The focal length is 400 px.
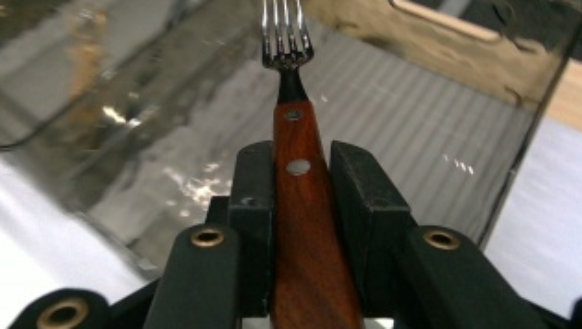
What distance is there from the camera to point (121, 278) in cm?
22.3

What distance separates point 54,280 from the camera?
0.724 feet

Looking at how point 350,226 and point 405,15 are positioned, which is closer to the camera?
point 350,226

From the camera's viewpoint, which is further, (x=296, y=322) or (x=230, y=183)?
(x=230, y=183)

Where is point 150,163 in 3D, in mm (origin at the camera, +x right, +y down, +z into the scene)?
(-94, -1, 262)

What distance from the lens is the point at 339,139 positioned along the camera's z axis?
0.906 ft

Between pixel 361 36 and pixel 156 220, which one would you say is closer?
pixel 156 220

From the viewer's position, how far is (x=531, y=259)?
0.768ft

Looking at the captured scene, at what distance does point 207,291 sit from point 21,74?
0.334 meters

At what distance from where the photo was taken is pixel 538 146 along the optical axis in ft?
0.891

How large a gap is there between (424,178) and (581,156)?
100mm

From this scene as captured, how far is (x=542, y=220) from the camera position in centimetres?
24.6

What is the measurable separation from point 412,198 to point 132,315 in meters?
0.218

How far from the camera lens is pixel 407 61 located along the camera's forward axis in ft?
1.041

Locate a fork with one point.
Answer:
[289,61]

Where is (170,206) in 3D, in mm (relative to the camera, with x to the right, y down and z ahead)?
(-75, 26, 246)

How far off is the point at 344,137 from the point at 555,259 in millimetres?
136

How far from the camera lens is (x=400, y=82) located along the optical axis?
0.306m
